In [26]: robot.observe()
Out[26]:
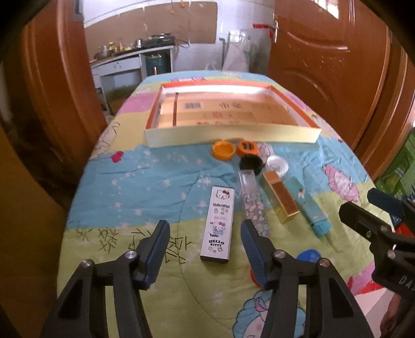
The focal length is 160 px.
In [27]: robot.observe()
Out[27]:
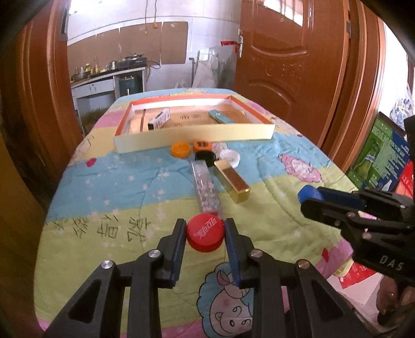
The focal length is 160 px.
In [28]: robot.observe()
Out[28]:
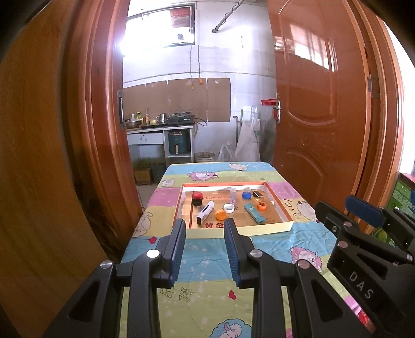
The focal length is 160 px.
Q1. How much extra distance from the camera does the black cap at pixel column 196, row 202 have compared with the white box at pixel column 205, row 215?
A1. 6.3 cm.

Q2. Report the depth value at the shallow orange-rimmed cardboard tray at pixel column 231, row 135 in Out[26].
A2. 22.2 cm.

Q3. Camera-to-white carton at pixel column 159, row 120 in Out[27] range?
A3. 28.5 cm.

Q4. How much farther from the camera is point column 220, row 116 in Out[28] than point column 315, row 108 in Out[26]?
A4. 155.6 cm.

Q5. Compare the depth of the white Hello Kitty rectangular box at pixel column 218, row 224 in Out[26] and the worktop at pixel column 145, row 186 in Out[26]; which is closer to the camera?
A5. The white Hello Kitty rectangular box.

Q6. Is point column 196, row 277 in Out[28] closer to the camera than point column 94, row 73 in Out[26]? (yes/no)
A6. Yes.

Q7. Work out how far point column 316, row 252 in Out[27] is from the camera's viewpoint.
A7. 13.1 cm.

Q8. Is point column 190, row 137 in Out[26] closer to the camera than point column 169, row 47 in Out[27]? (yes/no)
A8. Yes.

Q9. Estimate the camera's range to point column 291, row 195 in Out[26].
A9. 16.3 cm.

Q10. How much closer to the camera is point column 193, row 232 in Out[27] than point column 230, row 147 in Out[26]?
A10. 10.0 cm.

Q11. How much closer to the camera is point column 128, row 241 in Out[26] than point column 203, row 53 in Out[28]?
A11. 160.6 cm.

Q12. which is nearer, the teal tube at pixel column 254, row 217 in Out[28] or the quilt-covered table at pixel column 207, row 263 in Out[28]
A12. The quilt-covered table.

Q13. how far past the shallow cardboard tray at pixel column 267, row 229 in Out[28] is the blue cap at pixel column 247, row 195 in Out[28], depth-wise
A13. 15.4 cm.

